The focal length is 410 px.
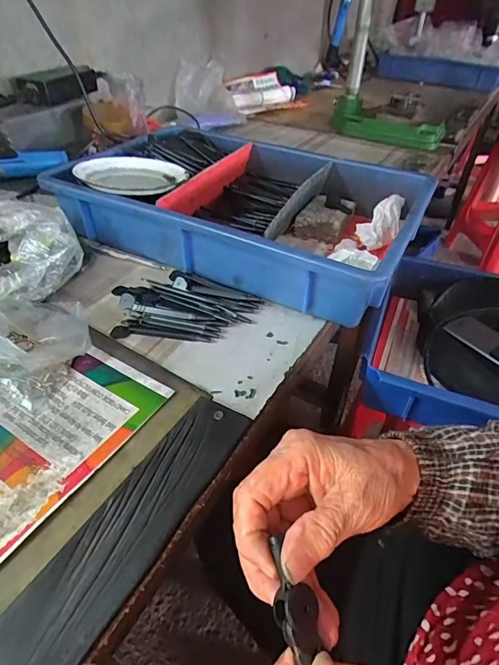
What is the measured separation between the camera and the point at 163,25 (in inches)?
39.67

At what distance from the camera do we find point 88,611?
22.2 centimetres

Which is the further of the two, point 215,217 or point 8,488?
point 215,217

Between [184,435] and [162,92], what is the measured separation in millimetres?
1058

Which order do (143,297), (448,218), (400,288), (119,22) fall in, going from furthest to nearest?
(448,218) → (119,22) → (400,288) → (143,297)

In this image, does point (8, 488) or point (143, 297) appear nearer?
point (8, 488)

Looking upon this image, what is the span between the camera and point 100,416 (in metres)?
0.33

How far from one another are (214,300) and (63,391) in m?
0.17

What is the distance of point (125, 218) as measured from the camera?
0.49 m

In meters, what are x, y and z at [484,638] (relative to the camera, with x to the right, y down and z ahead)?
(0.152, 0.198, 0.267)

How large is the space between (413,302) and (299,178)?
0.27 meters

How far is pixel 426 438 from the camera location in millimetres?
276

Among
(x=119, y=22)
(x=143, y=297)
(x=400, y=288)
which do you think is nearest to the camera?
(x=143, y=297)

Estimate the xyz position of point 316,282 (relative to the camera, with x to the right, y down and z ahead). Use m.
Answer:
(0.064, -0.048, 0.395)

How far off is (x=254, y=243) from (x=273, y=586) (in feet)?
0.97

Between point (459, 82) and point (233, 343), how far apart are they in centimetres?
187.4

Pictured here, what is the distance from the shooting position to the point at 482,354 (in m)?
0.53

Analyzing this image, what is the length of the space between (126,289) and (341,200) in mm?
330

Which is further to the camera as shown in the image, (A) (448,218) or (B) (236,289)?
(A) (448,218)

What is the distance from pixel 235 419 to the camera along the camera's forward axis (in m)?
0.32

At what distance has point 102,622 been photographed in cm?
22.0

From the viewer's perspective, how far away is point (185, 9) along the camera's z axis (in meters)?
1.08

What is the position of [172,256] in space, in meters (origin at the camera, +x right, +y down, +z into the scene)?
(-0.092, -0.091, 0.494)
